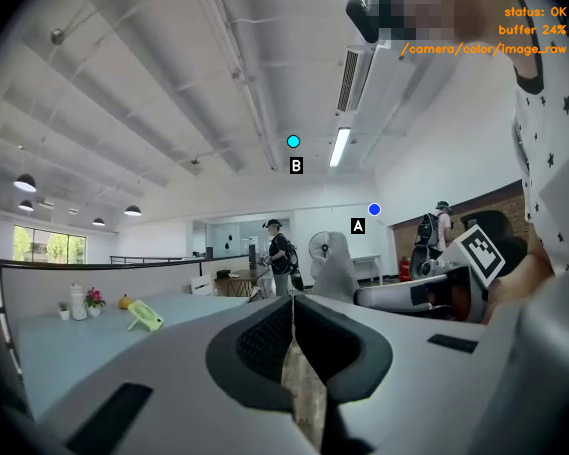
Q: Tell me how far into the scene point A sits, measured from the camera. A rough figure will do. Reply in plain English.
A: 3.8 metres, roughly.
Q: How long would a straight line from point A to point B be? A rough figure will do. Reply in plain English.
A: They're about 2.8 metres apart.
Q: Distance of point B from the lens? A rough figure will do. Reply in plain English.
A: 3.1 metres.
